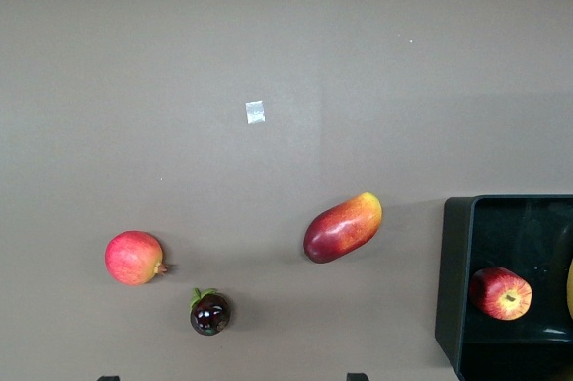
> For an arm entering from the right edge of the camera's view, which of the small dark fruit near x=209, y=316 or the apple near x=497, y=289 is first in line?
The apple.
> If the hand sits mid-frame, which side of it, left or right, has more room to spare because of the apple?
Left.
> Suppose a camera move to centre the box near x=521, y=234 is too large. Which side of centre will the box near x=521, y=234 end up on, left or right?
Left.
